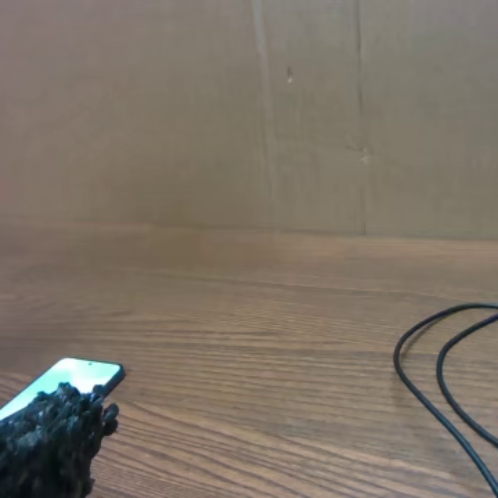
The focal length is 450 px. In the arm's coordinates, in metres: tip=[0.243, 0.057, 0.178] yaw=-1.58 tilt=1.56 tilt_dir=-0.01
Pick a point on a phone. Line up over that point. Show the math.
Phone: at (87, 374)
Where the gripper would land: below the picture
Gap right in the picture: about -0.227 m
Gap up in the picture: about 0.247 m
Picture right, in the arm's axes = (cos(yaw), sin(yaw)) = (cos(-1.58), sin(-1.58)) = (-0.009, -1.000)
Picture up, in the arm's axes = (-sin(yaw), cos(yaw)) = (1.000, -0.009)
Move = gap right * picture right + gap up * picture up = -0.227 * (-0.009, -1.000) + 0.247 * (1.000, -0.009) = (0.249, 0.225) m
Goal = tip + move = (0.243, 0.057) + (0.249, 0.225) = (0.492, 0.282) m
Distance to move = sqrt(0.249^2 + 0.225^2) = 0.336 m
Lined up to begin with (within 0.02 m)? 0.336 >= 0.02, so no
